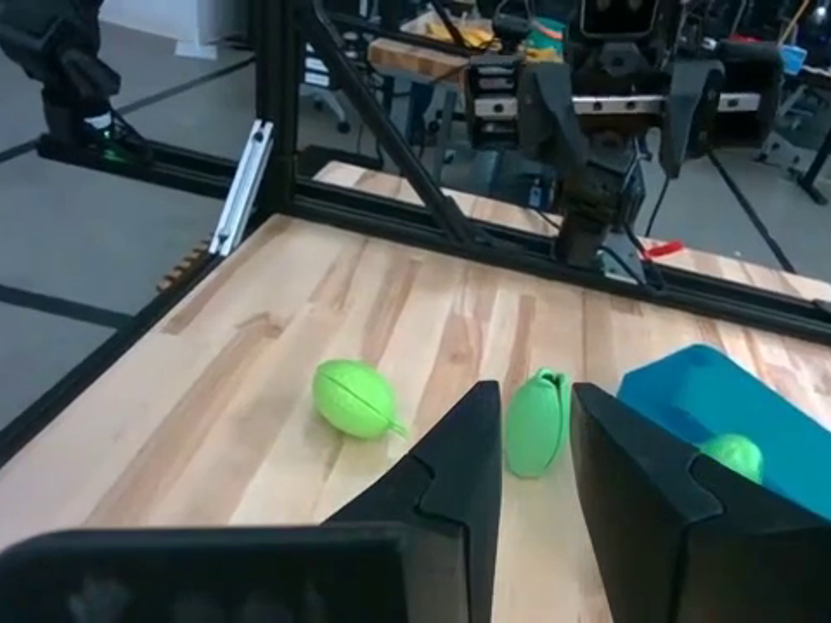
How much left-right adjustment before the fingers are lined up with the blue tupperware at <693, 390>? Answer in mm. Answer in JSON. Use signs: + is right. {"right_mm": 168}
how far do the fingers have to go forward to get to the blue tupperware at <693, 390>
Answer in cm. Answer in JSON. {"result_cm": 35.9}
